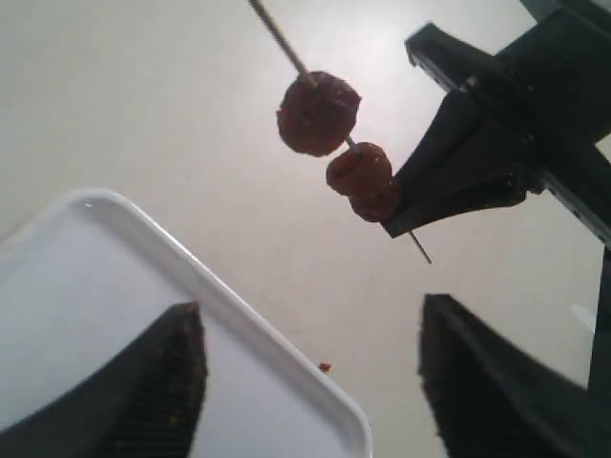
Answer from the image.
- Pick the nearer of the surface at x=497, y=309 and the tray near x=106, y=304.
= tray near x=106, y=304
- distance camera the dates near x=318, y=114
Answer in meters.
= 0.15
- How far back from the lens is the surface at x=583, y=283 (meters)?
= 0.54
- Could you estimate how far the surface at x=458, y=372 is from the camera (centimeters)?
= 9
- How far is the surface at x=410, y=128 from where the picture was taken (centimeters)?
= 48
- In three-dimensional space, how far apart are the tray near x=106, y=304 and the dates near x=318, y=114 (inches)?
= 7
